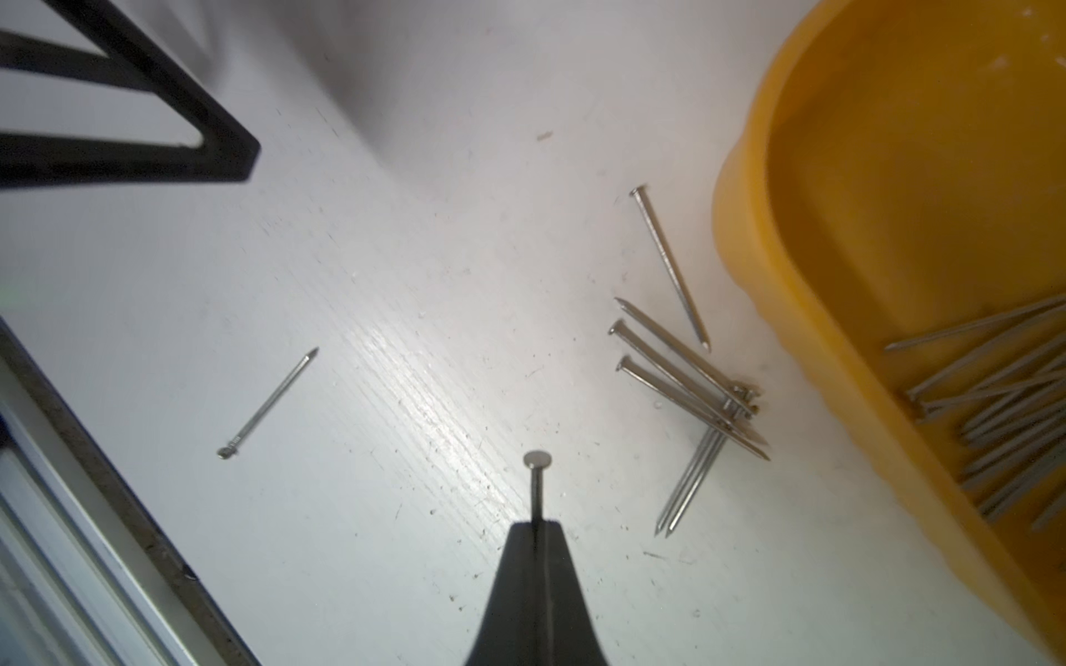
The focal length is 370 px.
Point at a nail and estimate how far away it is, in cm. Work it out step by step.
Pixel: (638, 192)
Edges: (636, 187), (702, 345)
Size in the image = √((702 - 636)² + (345 - 187)²) = 171 px
Actual size ≈ 7.1 cm
Distance from the camera = focal length × actual size / size in the image = 370 × 7.1 / 171 = 15.4 cm
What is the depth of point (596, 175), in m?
0.16
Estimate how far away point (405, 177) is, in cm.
17.4
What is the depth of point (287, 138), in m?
0.18
